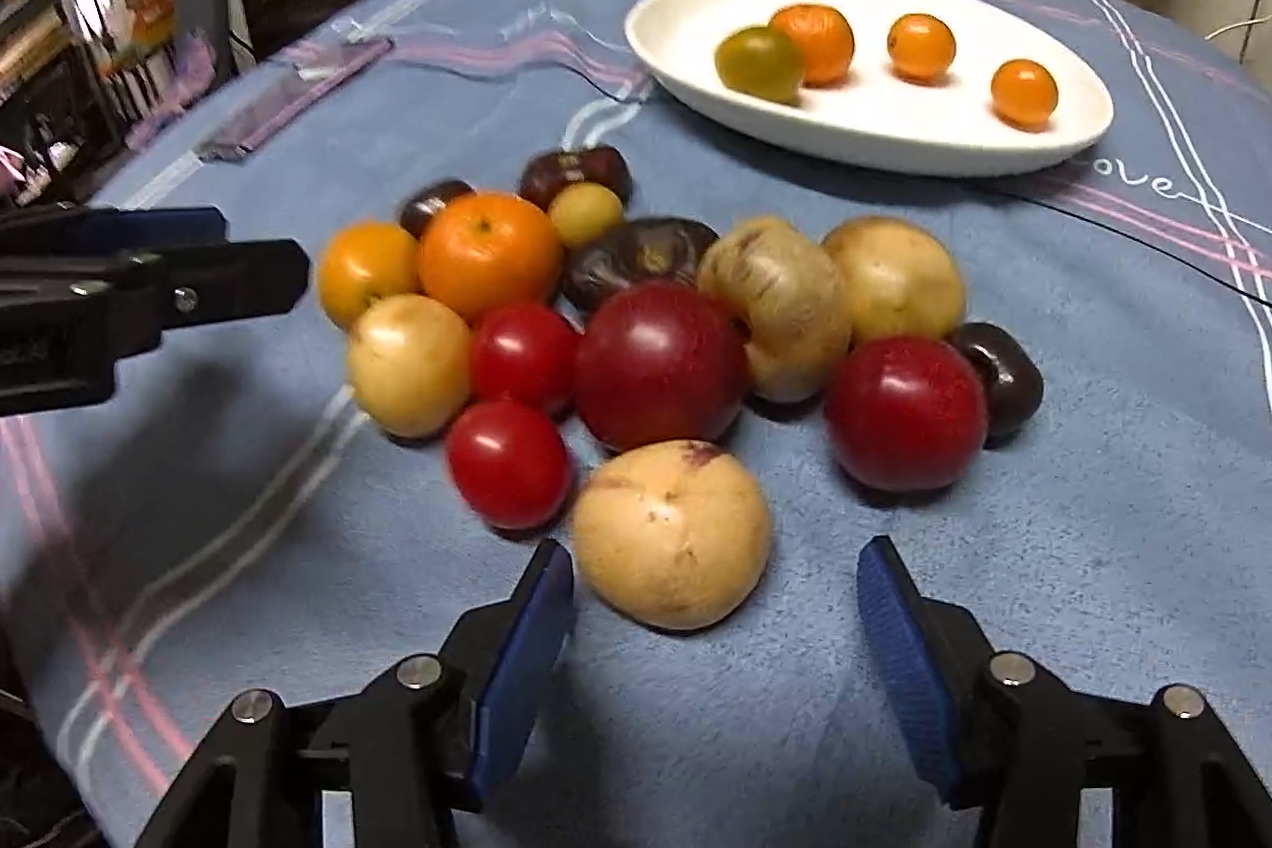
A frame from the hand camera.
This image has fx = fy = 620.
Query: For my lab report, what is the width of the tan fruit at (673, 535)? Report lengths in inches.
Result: 1.6 inches
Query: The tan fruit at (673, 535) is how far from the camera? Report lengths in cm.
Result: 11.1 centimeters
